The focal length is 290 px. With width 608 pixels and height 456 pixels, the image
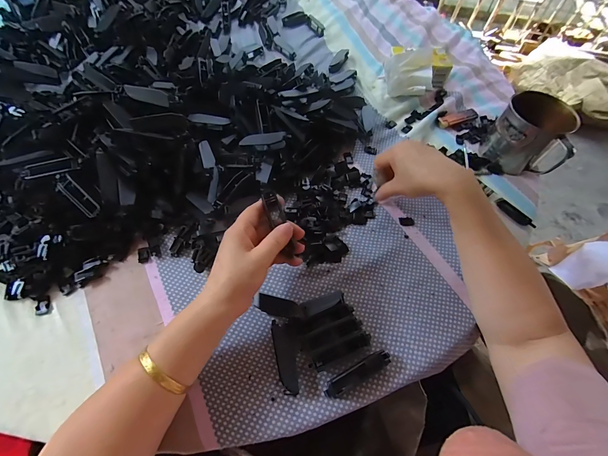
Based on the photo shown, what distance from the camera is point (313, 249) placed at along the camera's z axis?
1.229 ft

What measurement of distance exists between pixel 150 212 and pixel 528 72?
2485 millimetres

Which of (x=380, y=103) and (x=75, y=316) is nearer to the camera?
(x=75, y=316)

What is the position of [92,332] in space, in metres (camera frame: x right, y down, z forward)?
(-0.231, 0.114, 0.321)

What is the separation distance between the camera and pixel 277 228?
29.8 centimetres

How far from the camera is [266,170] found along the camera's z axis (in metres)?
0.405

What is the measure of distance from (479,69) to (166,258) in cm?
69.2

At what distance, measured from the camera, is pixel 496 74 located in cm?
62.4

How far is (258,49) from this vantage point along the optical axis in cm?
60.9

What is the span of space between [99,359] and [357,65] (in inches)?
25.36

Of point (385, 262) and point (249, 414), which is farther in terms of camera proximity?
point (385, 262)

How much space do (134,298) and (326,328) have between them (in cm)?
22.3

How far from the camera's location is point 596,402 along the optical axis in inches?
9.55

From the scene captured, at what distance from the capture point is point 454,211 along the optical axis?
1.071 feet

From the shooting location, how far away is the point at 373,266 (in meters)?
0.372

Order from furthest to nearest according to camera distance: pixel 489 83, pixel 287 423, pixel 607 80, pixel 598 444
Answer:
pixel 607 80 → pixel 489 83 → pixel 287 423 → pixel 598 444

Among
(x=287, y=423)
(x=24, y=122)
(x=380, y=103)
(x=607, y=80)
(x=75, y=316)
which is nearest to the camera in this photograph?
(x=287, y=423)

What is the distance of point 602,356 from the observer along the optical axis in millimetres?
572

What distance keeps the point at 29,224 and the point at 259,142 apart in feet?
0.975

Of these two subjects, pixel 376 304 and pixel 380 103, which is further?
pixel 380 103

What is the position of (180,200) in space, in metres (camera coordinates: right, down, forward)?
(-0.165, -0.037, 0.395)

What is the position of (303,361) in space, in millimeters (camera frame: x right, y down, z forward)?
(-1, 145, 319)
